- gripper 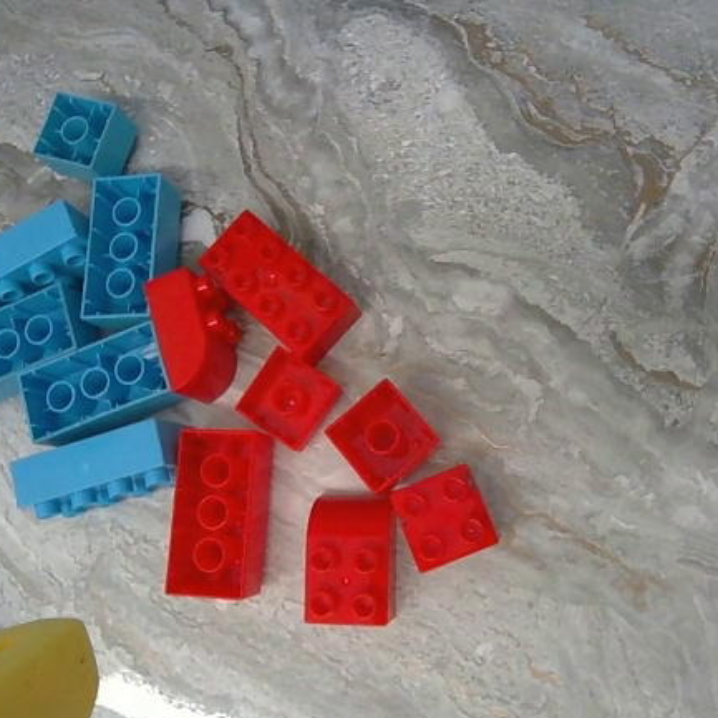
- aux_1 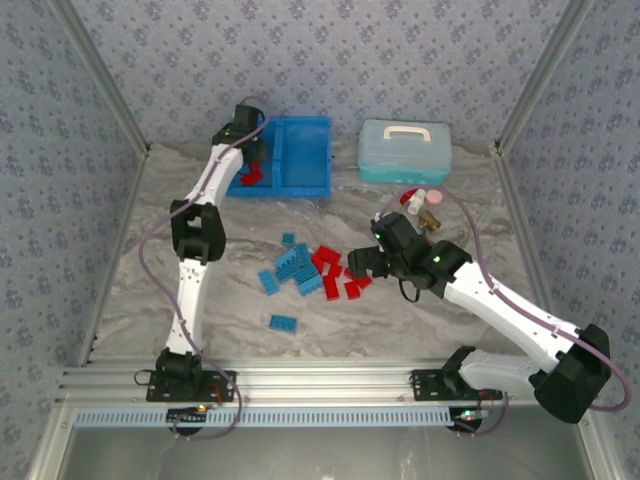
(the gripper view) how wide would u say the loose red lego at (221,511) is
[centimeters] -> 3.6 centimeters
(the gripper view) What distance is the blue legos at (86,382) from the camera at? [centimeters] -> 26.7 centimeters
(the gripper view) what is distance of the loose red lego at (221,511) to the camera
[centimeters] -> 25.4 centimeters
